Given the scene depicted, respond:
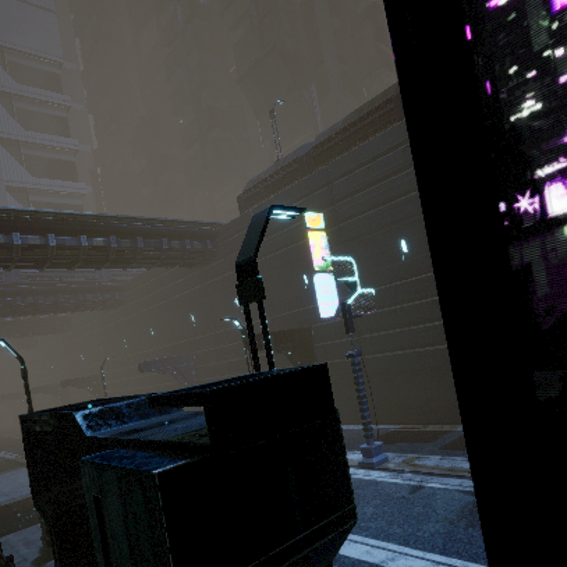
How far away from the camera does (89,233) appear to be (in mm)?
23638

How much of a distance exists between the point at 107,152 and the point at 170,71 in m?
20.8

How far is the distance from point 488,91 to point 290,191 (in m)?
21.3

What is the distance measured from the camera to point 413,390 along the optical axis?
17.5 metres

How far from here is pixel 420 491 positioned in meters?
10.1

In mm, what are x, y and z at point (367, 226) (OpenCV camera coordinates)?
(3663, -2331, 18960)

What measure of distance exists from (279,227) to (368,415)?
12549 mm

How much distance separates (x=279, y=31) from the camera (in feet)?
135

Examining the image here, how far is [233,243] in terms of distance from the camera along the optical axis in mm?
26733

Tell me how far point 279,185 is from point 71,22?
66.2m

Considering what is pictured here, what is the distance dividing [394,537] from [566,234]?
847 centimetres

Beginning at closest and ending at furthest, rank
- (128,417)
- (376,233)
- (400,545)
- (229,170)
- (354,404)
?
(128,417) < (400,545) < (376,233) < (354,404) < (229,170)

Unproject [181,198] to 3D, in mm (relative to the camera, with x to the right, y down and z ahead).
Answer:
(-12064, -10117, 59313)

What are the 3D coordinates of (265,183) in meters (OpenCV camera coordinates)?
(-0.75, -5.24, 25.17)

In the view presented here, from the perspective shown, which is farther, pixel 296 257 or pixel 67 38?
pixel 67 38

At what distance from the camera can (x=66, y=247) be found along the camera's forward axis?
23020 mm

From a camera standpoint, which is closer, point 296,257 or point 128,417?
point 128,417

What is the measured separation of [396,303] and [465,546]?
11575mm

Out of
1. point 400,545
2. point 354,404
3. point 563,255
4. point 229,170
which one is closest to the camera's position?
point 563,255

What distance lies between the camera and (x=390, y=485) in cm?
1098

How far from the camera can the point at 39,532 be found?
44.6ft

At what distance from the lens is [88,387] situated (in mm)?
43668

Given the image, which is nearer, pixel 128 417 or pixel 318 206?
pixel 128 417
